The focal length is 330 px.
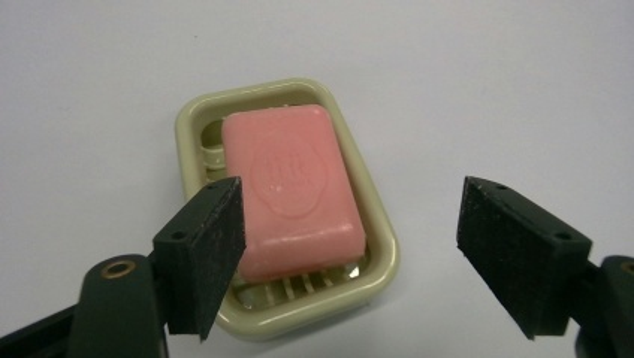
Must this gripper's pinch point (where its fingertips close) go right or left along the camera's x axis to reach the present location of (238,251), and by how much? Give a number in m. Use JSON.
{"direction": "left", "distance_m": 0.032}

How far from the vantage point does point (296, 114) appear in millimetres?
157

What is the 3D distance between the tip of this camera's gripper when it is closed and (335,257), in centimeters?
3.0

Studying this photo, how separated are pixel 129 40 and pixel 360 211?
205 millimetres

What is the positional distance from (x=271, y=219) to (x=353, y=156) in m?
0.056

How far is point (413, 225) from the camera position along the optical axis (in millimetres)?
180

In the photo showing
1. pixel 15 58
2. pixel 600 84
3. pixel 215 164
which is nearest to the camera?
pixel 215 164

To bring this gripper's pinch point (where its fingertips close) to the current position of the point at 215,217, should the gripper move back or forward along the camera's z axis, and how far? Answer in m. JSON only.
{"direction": "back", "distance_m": 0.036}

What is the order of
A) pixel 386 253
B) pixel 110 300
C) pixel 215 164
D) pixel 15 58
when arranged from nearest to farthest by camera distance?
pixel 110 300, pixel 386 253, pixel 215 164, pixel 15 58

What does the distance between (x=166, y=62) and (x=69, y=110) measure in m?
0.067

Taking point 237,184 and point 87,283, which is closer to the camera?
point 87,283

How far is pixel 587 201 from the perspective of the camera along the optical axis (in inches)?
7.71

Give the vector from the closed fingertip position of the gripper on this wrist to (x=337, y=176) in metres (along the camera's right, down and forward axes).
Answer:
(-0.001, -0.009, 0.029)

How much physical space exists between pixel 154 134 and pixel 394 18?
7.97 inches

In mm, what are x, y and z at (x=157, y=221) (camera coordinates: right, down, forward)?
(-84, 22, 170)

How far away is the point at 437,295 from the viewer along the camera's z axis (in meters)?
0.163

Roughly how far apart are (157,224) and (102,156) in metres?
0.057

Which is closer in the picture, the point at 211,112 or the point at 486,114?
the point at 211,112

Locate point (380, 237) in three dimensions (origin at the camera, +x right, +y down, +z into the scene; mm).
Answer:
(28, 26, 145)

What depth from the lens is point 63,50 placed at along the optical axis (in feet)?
0.723

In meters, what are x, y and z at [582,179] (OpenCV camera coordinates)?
(0.167, 0.000, 0.203)

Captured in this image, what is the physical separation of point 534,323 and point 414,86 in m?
0.186

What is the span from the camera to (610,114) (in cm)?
23.1

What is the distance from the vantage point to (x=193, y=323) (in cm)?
6.9

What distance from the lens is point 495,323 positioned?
15.9 cm

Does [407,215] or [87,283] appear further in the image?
[407,215]

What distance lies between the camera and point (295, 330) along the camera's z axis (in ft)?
0.496
